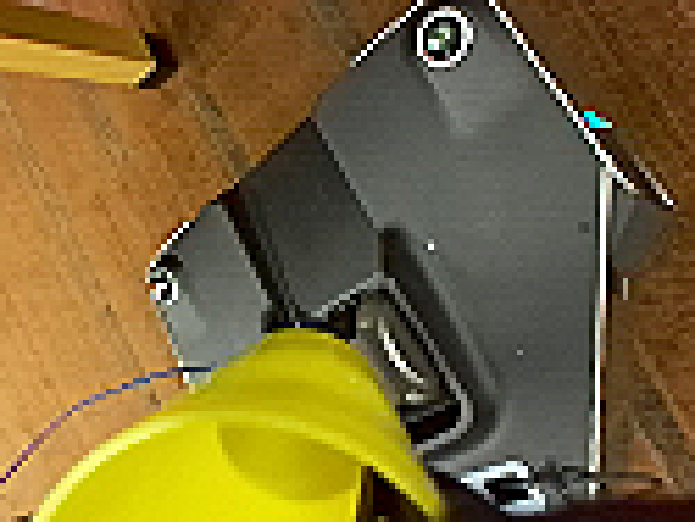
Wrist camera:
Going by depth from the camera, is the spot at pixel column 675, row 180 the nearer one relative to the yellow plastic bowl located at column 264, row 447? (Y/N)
N
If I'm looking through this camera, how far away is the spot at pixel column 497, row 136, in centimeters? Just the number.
49.5
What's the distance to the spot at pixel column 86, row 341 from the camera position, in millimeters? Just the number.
1367
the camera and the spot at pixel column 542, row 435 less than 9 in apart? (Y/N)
N
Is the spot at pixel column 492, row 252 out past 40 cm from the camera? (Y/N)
Y
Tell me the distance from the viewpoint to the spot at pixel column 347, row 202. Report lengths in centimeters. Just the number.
62.0
